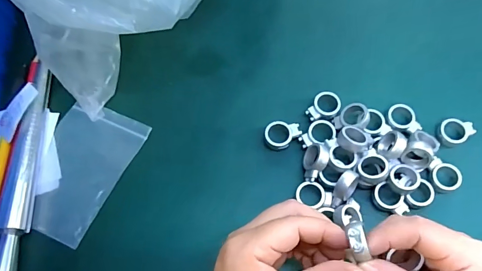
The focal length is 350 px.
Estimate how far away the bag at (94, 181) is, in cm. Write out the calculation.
Endpoints: (115, 111), (37, 232)
Physical size ≈ 12.8 cm
Size in pixels = √((115 - 37)² + (232 - 111)²) = 144 px
Distance = focal length × physical size / size in pixels = 350 × 12.8 / 144 = 31.1 cm
